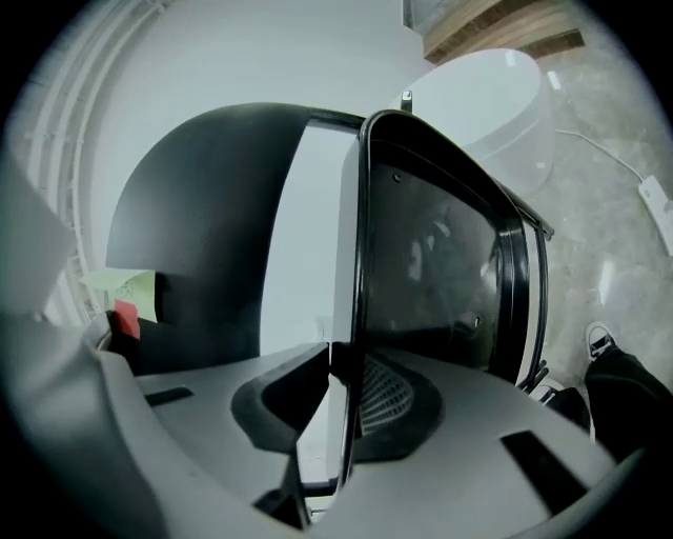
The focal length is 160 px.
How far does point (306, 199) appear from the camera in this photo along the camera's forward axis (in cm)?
78.9

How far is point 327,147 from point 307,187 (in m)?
0.243

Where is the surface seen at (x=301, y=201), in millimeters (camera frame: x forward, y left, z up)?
(787, 183, 334)

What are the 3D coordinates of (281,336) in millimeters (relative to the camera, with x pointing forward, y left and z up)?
(1000, 375, -483)

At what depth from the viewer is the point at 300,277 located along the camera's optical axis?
907 millimetres

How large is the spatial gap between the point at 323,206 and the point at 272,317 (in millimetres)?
737

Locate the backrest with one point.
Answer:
(205,232)

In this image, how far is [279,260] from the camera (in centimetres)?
85.5

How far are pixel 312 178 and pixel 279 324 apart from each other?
0.902 meters

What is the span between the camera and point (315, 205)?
0.805m

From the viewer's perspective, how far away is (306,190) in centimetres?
77.4

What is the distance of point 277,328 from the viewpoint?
38.53 inches

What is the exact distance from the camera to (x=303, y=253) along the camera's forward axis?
0.869 meters

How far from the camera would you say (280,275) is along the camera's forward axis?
88.0 cm
